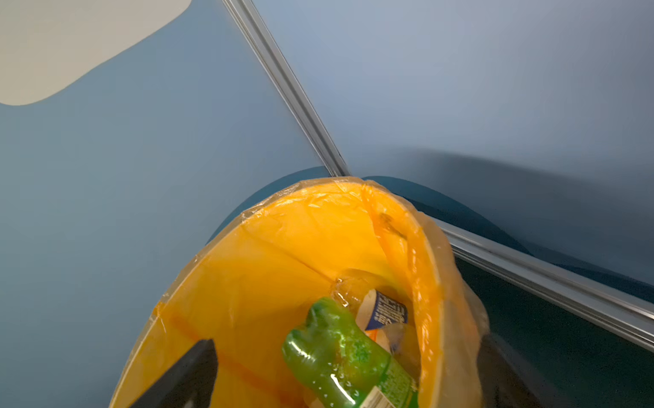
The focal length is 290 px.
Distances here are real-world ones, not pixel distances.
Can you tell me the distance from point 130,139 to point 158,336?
30.9 cm

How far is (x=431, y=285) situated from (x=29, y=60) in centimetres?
50.4

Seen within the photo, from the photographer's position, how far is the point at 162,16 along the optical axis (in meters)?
0.404

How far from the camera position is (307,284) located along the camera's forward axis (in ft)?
1.052

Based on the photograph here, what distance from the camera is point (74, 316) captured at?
0.456 metres

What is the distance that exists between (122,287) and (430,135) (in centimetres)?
52.3

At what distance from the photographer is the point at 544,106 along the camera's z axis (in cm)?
24.2

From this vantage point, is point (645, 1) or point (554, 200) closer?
point (645, 1)

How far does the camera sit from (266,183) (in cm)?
55.4

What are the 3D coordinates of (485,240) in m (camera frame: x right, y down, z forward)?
(0.227, 0.048, 0.406)

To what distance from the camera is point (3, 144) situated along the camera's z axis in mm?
364

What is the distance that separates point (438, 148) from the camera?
0.389 m

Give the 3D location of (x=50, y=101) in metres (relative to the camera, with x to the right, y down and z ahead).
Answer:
(-0.352, -0.122, 0.373)

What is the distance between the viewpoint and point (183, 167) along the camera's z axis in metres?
0.473

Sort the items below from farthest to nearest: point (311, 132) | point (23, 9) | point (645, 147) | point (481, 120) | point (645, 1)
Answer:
point (311, 132) > point (23, 9) > point (481, 120) > point (645, 147) > point (645, 1)

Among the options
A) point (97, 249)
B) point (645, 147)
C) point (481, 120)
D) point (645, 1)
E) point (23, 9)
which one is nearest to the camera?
point (645, 1)

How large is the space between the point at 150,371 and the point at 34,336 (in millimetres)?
376

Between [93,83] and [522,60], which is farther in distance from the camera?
[93,83]

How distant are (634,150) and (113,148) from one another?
0.582m

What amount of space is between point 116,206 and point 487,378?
510 millimetres

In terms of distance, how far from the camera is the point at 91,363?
0.486 meters

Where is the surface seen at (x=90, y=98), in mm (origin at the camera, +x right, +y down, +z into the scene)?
(-317, -132, 392)

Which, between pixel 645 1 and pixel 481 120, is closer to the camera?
pixel 645 1
